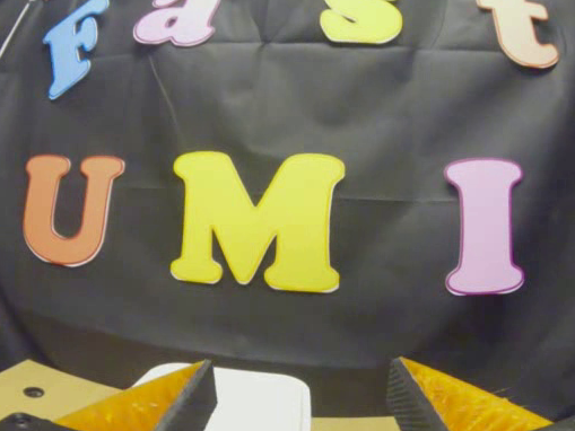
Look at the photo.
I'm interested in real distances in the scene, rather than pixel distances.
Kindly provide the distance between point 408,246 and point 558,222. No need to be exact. That's roughly 33 cm.
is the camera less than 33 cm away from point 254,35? No
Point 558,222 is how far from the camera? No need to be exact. Point 558,222 sits about 59 cm away.
